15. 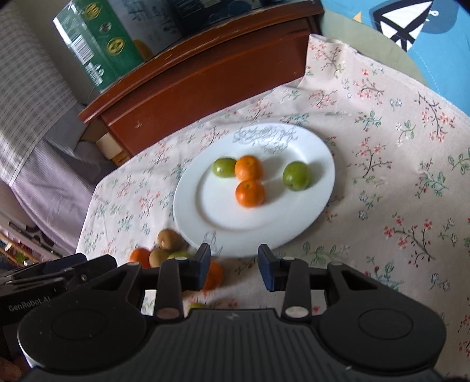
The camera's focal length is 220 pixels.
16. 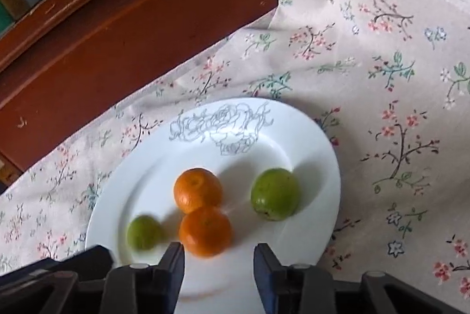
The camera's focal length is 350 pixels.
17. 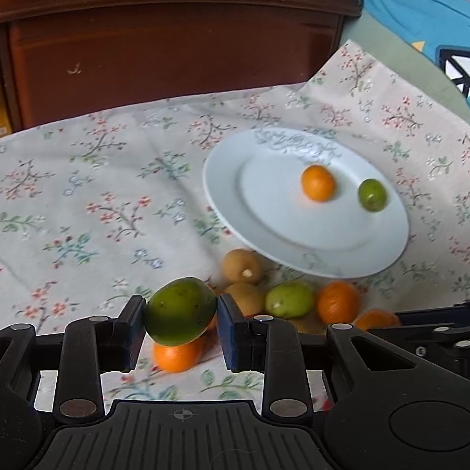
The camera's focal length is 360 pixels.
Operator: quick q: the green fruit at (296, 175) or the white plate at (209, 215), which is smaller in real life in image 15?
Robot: The green fruit.
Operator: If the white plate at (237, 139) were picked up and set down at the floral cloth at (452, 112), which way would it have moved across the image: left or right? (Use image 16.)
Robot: Right.
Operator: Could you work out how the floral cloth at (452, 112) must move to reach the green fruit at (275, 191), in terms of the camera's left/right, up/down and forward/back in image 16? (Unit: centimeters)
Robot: Left by 12.9 centimeters; down by 5.2 centimeters; forward by 0.4 centimeters.
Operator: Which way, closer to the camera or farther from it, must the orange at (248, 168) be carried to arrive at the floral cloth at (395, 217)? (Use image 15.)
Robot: Closer.
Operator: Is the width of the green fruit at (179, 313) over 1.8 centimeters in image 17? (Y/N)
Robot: Y.
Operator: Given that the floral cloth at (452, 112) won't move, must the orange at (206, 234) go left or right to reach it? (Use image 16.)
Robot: Right.
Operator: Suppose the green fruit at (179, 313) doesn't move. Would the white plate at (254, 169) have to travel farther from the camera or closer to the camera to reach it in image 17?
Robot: Closer.
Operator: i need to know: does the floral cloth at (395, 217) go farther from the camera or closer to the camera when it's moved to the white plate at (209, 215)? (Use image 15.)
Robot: Farther.
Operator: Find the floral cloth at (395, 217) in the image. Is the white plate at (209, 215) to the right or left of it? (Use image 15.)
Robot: Left.
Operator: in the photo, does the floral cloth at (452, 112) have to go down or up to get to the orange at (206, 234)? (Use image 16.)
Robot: Down.
